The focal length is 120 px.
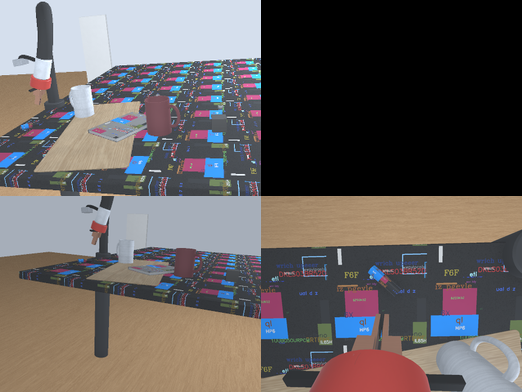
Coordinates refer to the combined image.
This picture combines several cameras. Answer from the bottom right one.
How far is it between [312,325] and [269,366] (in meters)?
0.129

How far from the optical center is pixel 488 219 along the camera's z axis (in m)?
0.823

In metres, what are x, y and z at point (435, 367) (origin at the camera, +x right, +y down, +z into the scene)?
(0.089, 0.150, 0.242)

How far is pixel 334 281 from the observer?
22.9 cm

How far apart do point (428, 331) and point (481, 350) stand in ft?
0.362

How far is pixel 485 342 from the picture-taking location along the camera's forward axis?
0.235m

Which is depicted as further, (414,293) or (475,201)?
(475,201)

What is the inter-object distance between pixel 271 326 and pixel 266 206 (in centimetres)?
109.6

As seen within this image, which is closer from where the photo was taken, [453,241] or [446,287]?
[446,287]

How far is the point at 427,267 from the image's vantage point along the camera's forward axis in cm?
22.5

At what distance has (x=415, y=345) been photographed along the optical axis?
0.785ft

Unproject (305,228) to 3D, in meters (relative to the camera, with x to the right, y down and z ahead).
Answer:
(-0.606, -0.462, 0.843)

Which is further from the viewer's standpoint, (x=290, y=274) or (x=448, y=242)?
(x=448, y=242)

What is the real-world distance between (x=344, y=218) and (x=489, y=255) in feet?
3.007

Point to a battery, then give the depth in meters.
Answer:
(384,280), 0.210 meters

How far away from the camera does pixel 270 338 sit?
0.241m

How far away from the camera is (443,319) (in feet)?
0.767

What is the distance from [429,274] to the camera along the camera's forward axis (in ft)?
0.742

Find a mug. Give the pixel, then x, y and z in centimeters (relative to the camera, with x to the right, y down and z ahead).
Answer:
(478, 366), at (11.9, 10.0, 16.3)
